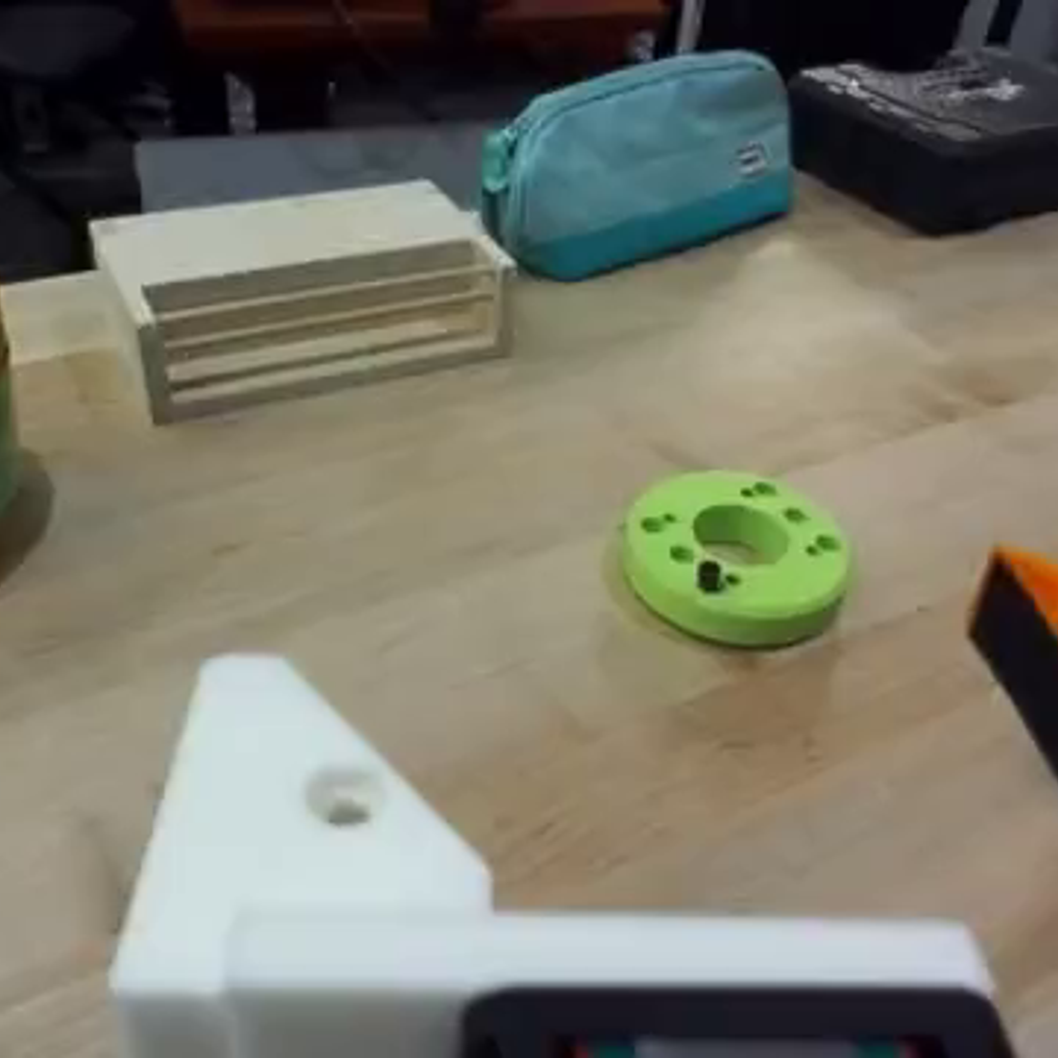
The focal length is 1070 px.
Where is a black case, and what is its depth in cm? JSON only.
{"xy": [980, 142], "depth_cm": 67.7}
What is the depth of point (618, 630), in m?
0.405
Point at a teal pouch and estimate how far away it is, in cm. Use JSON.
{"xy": [642, 163], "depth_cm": 62.7}
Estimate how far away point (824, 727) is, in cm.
37.4
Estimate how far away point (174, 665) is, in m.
0.378
